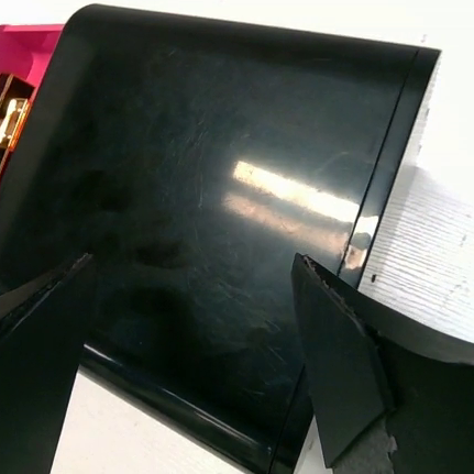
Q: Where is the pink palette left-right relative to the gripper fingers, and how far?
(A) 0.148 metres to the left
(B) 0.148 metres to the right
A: A
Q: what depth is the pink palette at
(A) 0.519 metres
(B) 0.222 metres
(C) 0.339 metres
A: C
